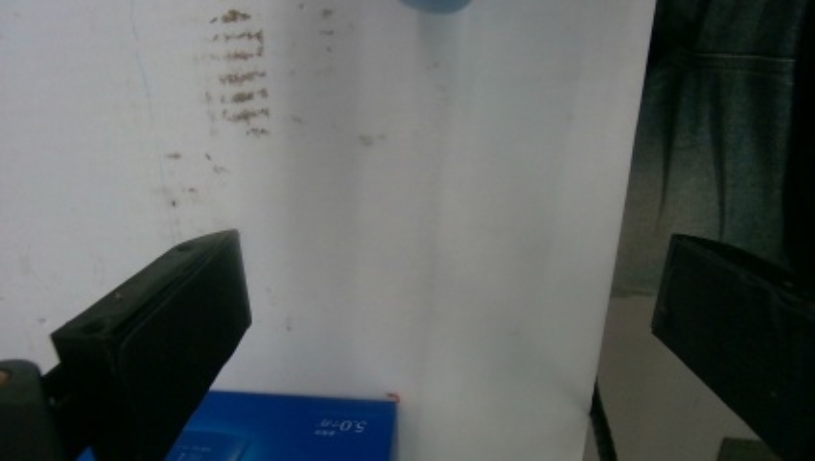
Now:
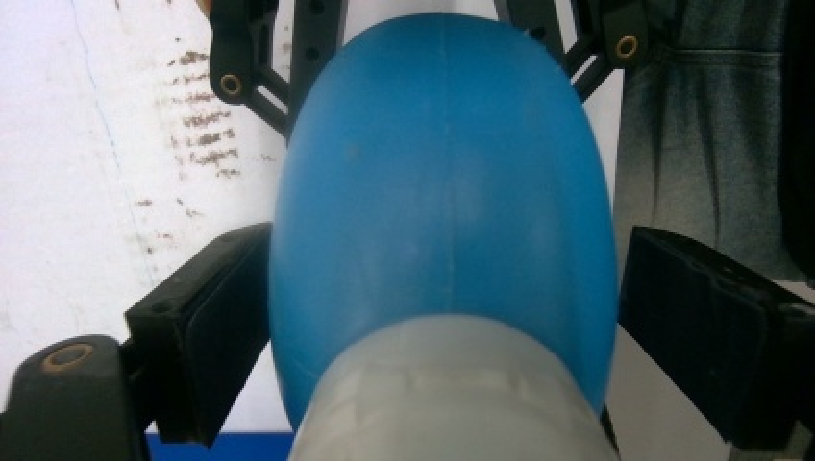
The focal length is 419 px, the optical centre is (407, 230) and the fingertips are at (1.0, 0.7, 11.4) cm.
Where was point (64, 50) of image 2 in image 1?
[111, 2]
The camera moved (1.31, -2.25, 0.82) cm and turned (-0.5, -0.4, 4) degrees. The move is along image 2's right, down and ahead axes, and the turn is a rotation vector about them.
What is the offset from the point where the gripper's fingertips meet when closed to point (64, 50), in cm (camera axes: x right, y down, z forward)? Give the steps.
Match in image 1: (111, 2)
Lens distortion: small
Corrected for the turn = (111, 2) rotated by (0.5, 0.4, -4) degrees = (99, 20)
Shift in x = 99 − 64 = 35 px
Pixels from centre = 99 − 407 = -308 px
Depth = (focal length × move right − pixels from centre × move ahead) / shift = (419 × 1.31 − (-308) × 0.82) / 35 = (548.89 − (-252.56)) / 35 = 801.45 / 35 = 22.9 cm
Right of the camera ≈ -19.0 cm
Down from the camera ≈ -10.0 cm
From the fingertips = (right, down, depth) − fingertips = (-19.0, -10.0, 22.9) − (1.0, 0.7, 11.4) = (-20.0, -10.7, 11.5) cm
Between the fingers? no
